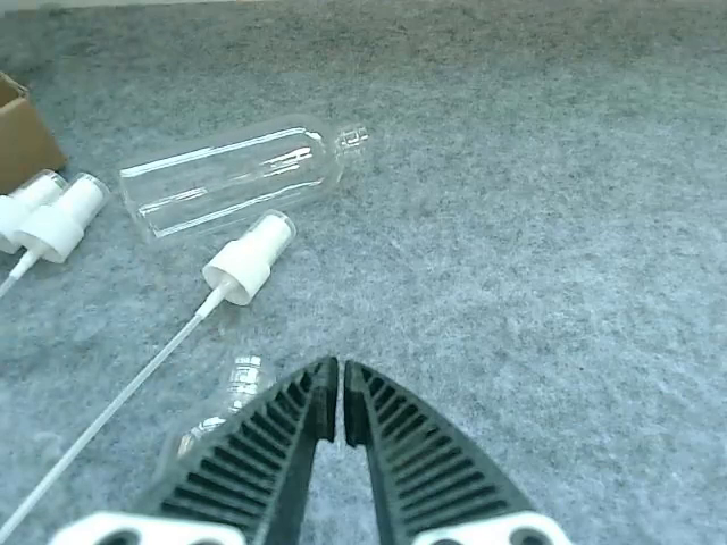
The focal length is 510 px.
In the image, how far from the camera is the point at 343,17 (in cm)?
36.0

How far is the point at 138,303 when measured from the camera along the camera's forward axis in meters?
0.22

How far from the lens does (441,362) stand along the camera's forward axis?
196 millimetres

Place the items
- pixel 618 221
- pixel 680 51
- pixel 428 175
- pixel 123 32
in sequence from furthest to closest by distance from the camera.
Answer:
pixel 123 32
pixel 680 51
pixel 428 175
pixel 618 221

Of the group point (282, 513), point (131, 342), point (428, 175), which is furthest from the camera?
point (428, 175)

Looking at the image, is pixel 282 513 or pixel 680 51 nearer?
pixel 282 513

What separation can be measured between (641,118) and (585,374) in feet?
0.54

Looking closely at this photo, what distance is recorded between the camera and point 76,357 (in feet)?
0.67

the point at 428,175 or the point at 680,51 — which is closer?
the point at 428,175

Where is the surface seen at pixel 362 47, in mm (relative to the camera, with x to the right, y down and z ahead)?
(-9, -148, 337)

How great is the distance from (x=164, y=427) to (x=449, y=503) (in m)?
0.14

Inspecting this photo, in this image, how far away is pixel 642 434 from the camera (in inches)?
6.92

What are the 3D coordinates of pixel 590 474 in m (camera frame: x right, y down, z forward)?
(0.070, 0.066, 0.169)

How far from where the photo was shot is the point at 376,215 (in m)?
0.24

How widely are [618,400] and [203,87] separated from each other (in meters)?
0.28

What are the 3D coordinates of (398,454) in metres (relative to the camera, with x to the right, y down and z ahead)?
(0.004, 0.033, 0.094)

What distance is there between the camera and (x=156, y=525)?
0.236 ft

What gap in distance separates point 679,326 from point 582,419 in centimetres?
6.0

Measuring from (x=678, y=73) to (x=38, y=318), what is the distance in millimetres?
361

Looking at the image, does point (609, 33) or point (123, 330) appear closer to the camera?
point (123, 330)

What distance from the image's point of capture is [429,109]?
0.961 ft

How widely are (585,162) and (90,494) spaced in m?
0.26

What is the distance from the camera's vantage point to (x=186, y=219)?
0.25 m
